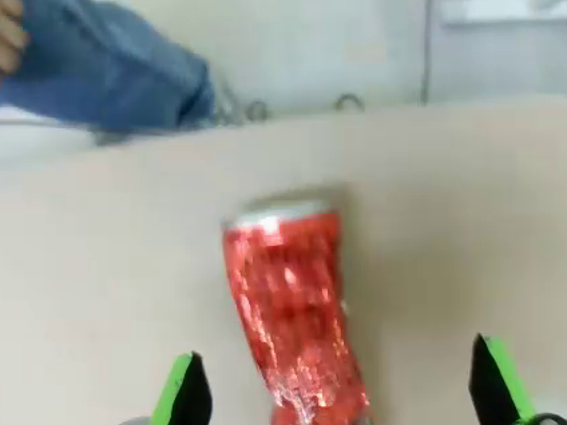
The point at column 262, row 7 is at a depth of 107 centimeters.
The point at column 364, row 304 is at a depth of 23 centimeters.
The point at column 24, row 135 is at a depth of 114 centimeters.
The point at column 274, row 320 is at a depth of 19 centimeters.
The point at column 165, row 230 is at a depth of 24 centimeters.
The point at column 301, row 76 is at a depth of 107 centimeters.
